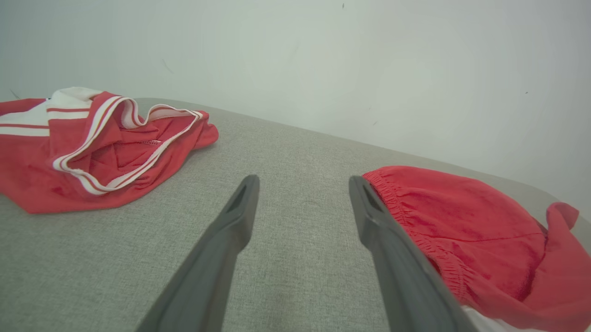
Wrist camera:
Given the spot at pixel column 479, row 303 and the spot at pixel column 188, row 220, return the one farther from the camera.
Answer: The spot at pixel column 188, row 220.
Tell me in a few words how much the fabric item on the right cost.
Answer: Can't tell from the photo.
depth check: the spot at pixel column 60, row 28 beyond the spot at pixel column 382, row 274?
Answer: Yes.
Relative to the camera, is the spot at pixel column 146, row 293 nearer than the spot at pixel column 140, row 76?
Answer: Yes.
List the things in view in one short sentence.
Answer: There are two crumpled pieces of mostly red fabric, a grey surface, a pale wall and two dark gripper fingers.
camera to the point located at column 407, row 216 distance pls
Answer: 0.249 meters.
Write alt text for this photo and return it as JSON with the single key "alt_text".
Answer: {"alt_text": "Two dark gripper fingers above a grey surface, with red and white fabric on the left and red fabric on the right."}
